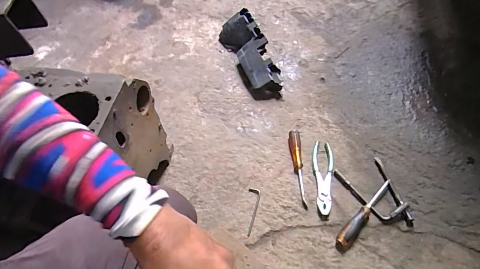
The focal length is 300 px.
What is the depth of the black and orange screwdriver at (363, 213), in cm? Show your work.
Edge pixels: (387, 180), (338, 251)
Actual size parallel to the image plane ≈ 19.6 cm
Apparent size = √((387 − 338)² + (251 − 180)²) = 86 px
Depth = focal length × actual size / apparent size = 300 × 19.6 / 86 = 68.4 cm
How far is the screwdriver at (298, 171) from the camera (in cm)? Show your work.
Edge pixels: (294, 130), (303, 208)
Actual size parallel to the image plane ≈ 19.6 cm
Apparent size = √((303 − 294)² + (208 − 130)²) = 79 px
Depth = focal length × actual size / apparent size = 300 × 19.6 / 79 = 74.4 cm
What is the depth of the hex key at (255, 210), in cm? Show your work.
Edge pixels: (250, 188), (249, 237)
Actual size parallel to the image plane ≈ 11.5 cm
Apparent size = √((250 − 249)² + (237 − 188)²) = 49 px
Depth = focal length × actual size / apparent size = 300 × 11.5 / 49 = 70.4 cm
